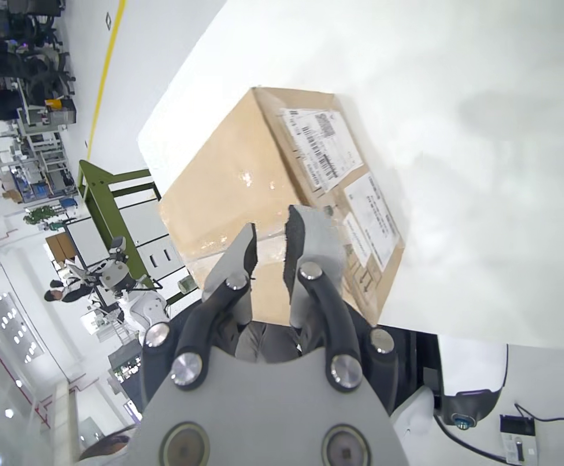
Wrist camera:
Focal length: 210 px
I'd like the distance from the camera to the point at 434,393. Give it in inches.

23.7

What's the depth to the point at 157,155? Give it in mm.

651

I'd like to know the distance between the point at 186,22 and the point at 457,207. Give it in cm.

161.8

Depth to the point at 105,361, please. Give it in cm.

451.3

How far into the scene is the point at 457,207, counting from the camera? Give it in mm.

237

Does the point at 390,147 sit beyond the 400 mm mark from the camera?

No

